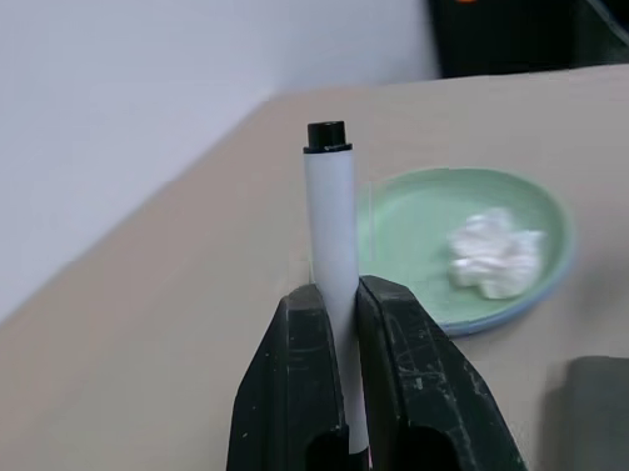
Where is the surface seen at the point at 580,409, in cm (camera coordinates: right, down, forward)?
(13.9, 9.1, 26.2)

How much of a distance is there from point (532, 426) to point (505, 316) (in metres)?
0.075

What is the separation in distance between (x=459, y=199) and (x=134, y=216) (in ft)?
1.360

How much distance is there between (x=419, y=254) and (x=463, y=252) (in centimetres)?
3.6

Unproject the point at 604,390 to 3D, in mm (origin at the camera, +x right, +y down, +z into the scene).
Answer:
(154, 83, 266)

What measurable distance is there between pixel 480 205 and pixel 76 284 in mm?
441

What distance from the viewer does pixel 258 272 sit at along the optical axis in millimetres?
473

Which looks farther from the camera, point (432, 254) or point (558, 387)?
point (432, 254)

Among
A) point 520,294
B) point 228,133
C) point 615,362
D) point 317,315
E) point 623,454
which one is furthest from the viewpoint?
point 228,133

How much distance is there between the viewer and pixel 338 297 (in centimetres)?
9.3

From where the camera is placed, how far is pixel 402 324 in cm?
7.7

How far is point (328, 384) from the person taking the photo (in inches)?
2.58

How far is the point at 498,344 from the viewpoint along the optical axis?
0.331 meters

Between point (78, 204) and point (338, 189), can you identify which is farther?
point (78, 204)

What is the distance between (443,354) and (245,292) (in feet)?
1.297

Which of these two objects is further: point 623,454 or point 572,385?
point 572,385

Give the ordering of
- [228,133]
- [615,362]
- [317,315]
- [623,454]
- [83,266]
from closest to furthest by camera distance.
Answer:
[317,315] < [623,454] < [615,362] < [83,266] < [228,133]

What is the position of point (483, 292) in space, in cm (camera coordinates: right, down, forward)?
(12.1, 4.2, 36.2)

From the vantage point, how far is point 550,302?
34.3 centimetres

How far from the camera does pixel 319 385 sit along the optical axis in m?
0.065

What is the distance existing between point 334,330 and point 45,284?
1.899ft

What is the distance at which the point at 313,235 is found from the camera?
0.308 ft

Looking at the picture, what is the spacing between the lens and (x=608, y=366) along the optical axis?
0.281 meters
